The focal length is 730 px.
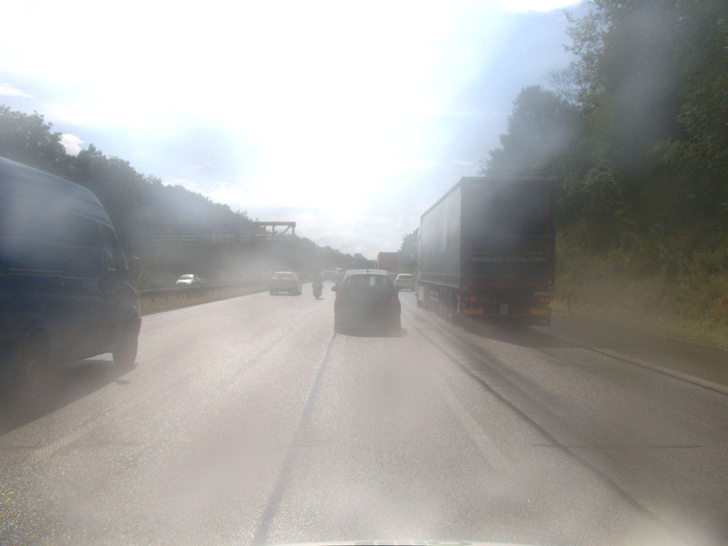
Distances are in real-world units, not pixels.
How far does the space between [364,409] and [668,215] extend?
1312 inches

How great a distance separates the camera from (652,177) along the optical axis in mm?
36801

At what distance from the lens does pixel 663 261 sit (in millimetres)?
30976

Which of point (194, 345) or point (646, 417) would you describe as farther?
point (194, 345)

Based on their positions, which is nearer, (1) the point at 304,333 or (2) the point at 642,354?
(2) the point at 642,354

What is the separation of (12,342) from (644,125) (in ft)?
107

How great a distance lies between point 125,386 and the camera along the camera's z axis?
9.85m

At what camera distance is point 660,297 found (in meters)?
27.9

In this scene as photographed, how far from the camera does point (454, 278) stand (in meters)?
21.3

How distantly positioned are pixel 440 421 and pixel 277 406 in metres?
1.92

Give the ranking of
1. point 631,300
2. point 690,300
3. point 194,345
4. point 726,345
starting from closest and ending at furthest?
point 194,345 → point 726,345 → point 690,300 → point 631,300

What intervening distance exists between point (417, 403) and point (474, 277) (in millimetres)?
11153

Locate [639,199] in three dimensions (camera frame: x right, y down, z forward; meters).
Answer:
(16.14, -4.13, 42.78)

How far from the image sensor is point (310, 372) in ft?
37.2

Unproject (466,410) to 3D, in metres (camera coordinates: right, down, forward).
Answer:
(1.13, 1.44, 8.08)

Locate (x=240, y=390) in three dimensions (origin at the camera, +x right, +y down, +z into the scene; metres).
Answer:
(-1.58, 1.43, 9.41)

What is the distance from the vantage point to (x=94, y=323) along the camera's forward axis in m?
10.0

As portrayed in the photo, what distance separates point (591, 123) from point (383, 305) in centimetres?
2352

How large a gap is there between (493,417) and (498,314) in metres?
11.7

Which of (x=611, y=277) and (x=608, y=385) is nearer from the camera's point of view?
(x=608, y=385)

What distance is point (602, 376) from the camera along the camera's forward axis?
1101 cm

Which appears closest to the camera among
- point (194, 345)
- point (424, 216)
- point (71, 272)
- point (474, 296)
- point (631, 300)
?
point (71, 272)

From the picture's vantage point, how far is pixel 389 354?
13811mm
